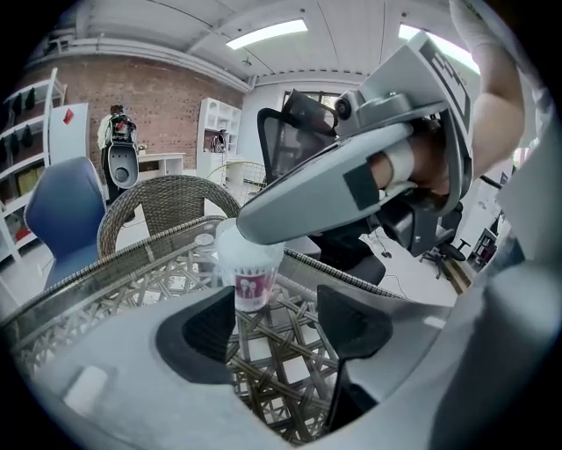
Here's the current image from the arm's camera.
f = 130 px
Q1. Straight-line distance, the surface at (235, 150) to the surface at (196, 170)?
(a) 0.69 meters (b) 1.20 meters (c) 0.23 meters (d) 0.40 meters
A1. b

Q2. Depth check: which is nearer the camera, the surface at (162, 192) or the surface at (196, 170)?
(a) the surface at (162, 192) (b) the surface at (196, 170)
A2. a

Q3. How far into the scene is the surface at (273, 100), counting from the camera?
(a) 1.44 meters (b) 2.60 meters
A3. b

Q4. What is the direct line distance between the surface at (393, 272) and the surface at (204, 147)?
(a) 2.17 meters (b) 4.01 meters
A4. b

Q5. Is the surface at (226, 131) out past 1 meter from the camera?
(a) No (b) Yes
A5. b

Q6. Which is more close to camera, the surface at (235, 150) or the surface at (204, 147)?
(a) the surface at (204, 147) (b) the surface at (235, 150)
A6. a

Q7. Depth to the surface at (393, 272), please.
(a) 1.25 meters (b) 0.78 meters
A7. a

